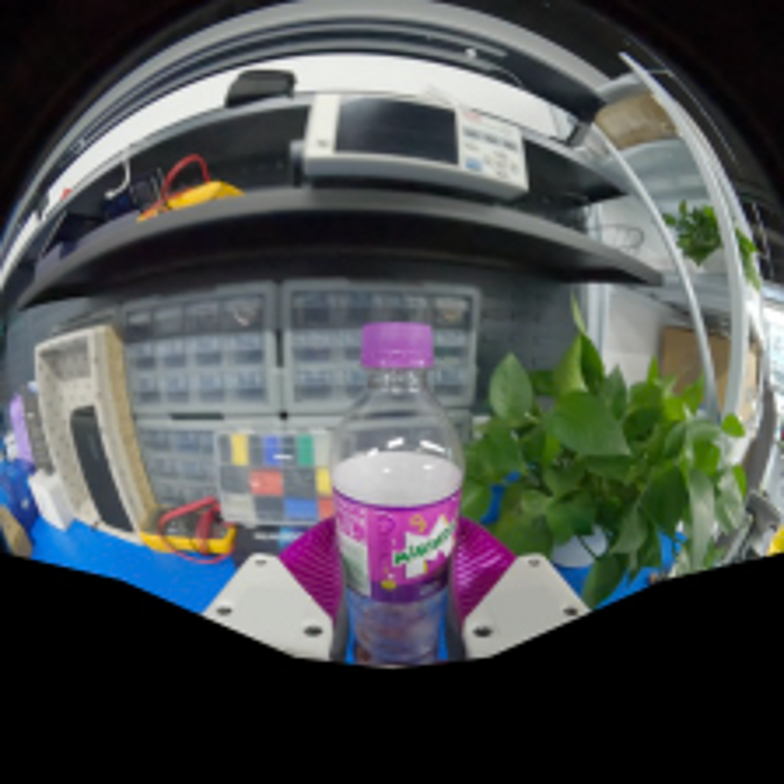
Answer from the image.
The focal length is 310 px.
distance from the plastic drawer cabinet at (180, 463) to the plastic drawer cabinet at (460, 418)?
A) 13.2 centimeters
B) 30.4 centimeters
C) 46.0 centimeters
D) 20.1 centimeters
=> C
